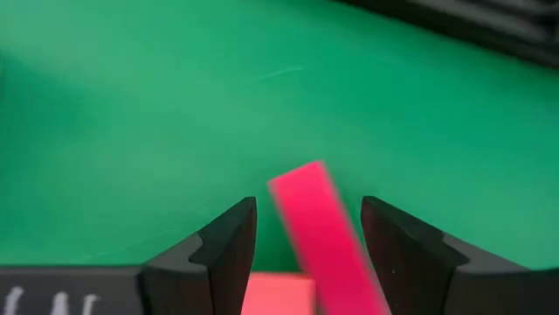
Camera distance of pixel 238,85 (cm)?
14.7 cm
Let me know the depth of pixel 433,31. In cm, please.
14.6 cm
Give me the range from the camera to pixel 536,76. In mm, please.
139 mm
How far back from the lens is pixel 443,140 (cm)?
13.7 cm
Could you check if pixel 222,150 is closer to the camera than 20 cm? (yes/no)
Yes
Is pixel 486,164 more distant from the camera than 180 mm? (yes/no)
No
